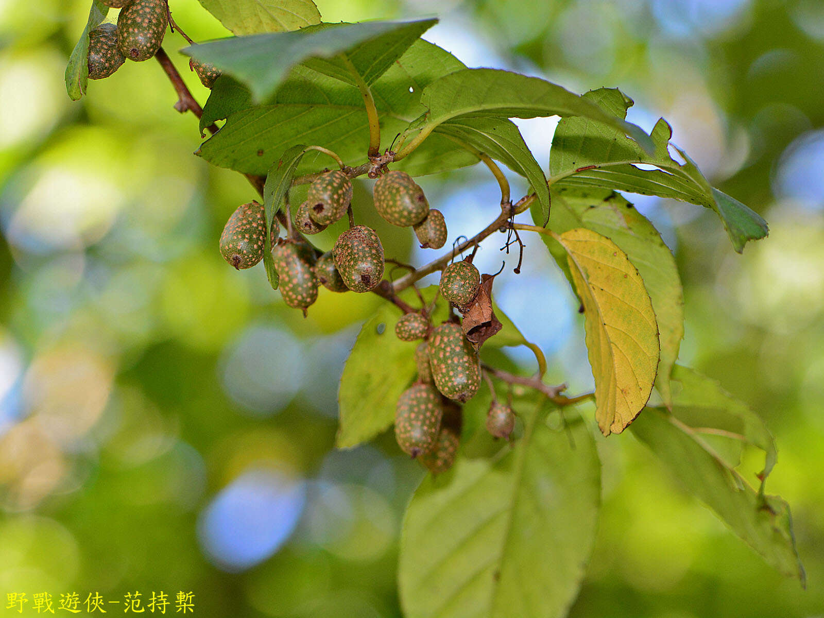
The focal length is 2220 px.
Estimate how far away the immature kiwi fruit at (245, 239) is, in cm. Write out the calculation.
Endpoints: (243, 203), (243, 269)
True span: about 2.0 cm
Apparent span = 269 - 203 = 66 px
Distance from the camera = focal length * true span / apparent span = 2220 * 2.0 / 66 = 67.3 cm
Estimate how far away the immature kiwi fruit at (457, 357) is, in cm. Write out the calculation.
Endpoints: (447, 321), (461, 402)
True span: about 2.5 cm
Apparent span = sqrt((461 - 447)^2 + (402 - 321)^2) = 82 px
Distance from the camera = focal length * true span / apparent span = 2220 * 2.5 / 82 = 67.7 cm
